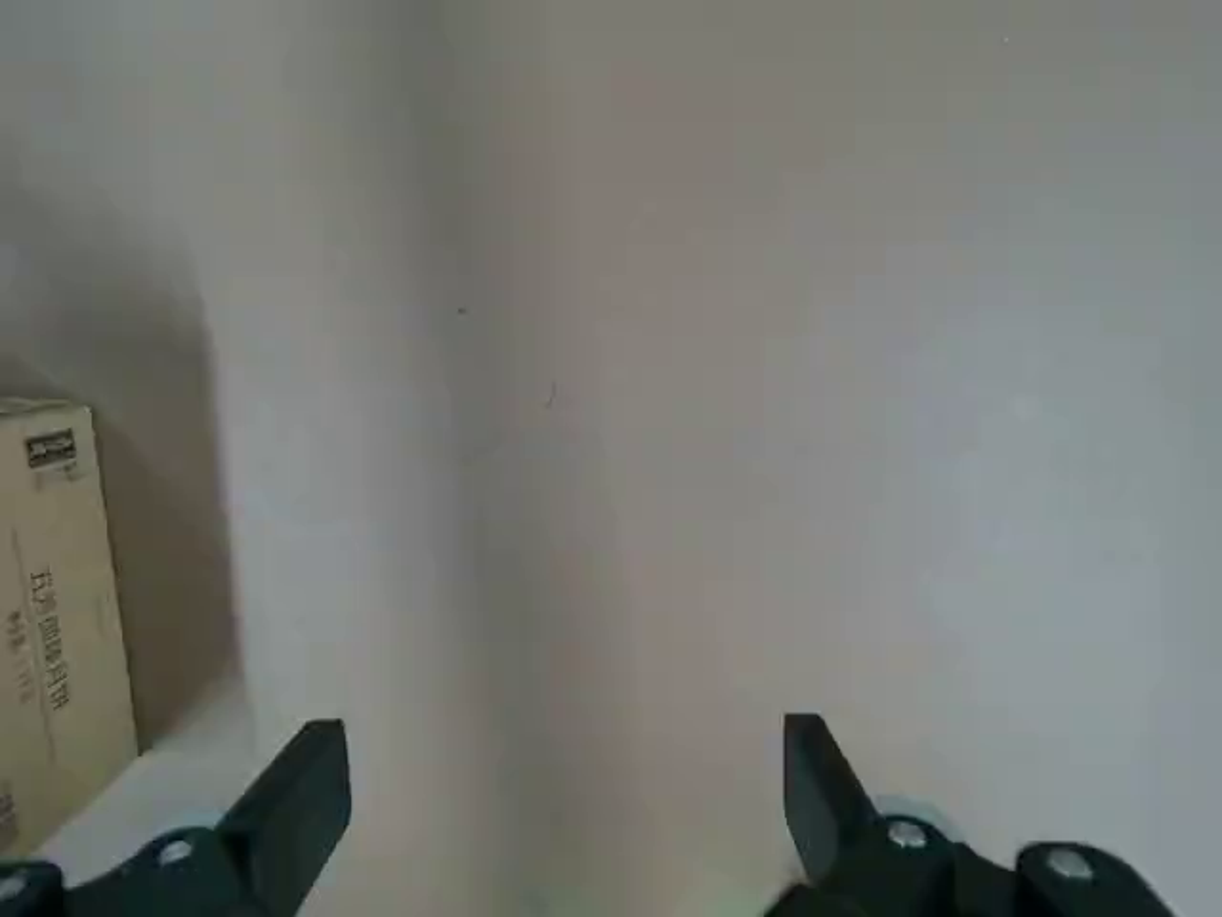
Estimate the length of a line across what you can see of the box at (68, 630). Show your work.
True size ≈ 34.6 cm
Opposite edges: (68, 404), (68, 818)
Size in pixels = 818 − 404 = 414 px
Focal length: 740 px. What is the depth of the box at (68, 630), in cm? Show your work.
Depth = focal length × true size / size in pixels = 740 × 34.6 / 414 = 61.8 cm
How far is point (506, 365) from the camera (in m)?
0.594
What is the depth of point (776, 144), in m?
0.546
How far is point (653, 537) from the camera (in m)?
0.615
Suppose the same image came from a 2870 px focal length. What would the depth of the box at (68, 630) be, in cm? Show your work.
Depth = focal length × true size / size in pixels = 2870 × 34.6 / 414 = 239.9 cm
